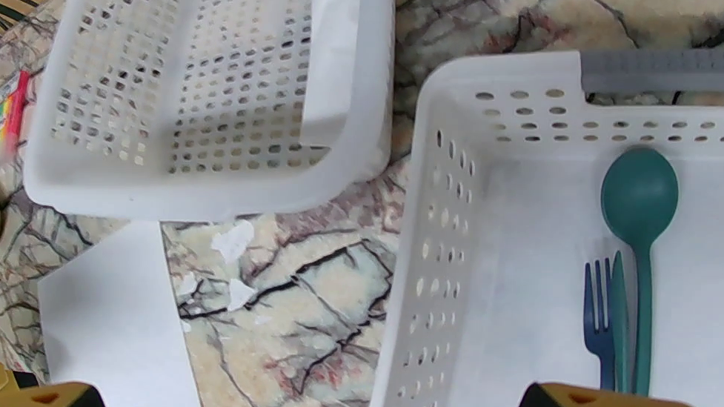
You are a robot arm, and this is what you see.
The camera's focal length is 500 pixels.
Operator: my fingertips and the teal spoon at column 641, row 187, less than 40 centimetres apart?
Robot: yes
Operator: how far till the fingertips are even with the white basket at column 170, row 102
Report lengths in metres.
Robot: ~0.302 metres
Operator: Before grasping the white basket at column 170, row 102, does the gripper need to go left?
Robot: yes
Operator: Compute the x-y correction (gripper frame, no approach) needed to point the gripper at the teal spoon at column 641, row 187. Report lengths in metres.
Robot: 0.148 metres right, then 0.025 metres down
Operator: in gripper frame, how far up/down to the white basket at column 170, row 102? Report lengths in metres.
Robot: 0.071 metres down
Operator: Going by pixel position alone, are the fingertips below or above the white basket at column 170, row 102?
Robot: below
